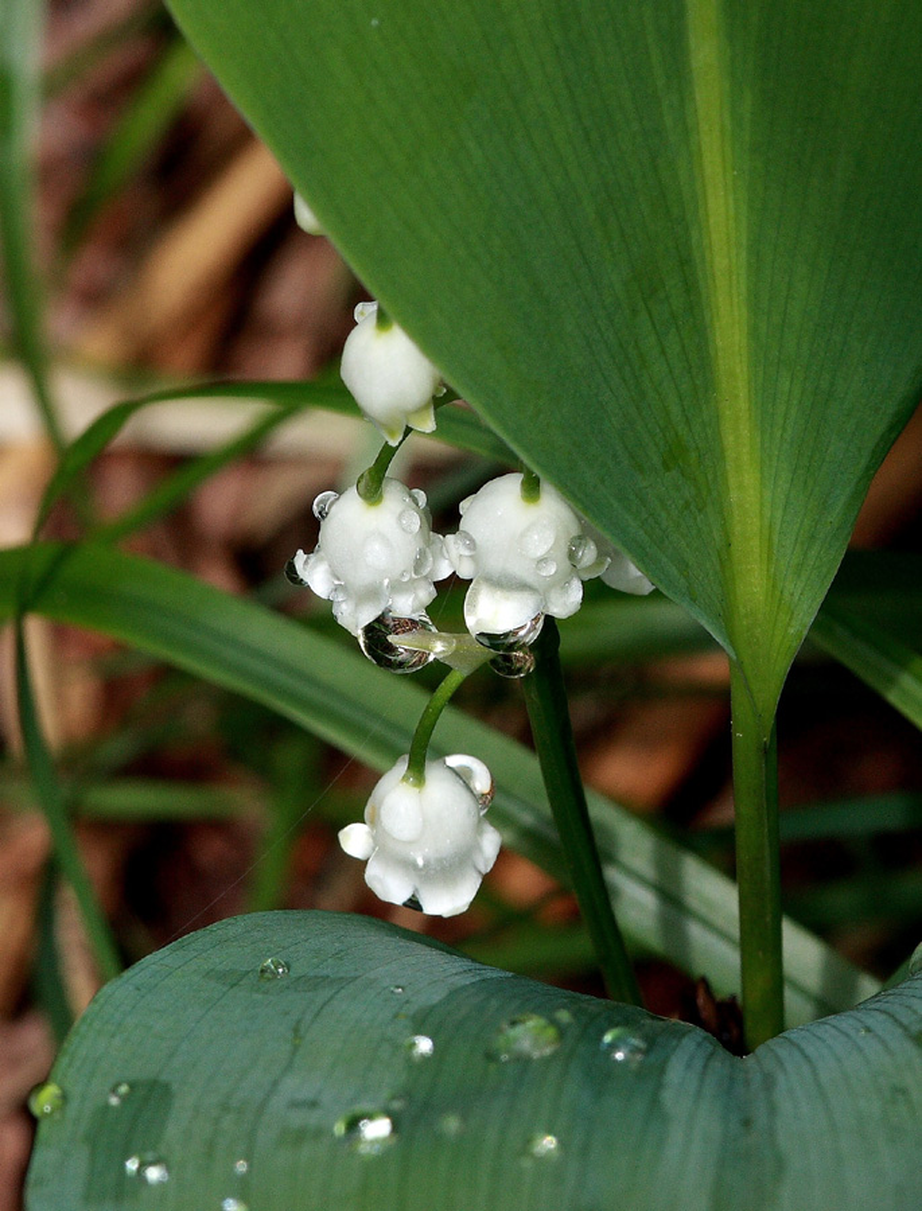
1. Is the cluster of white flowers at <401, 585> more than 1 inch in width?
No
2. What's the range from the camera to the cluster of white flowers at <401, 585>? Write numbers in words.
Three inches
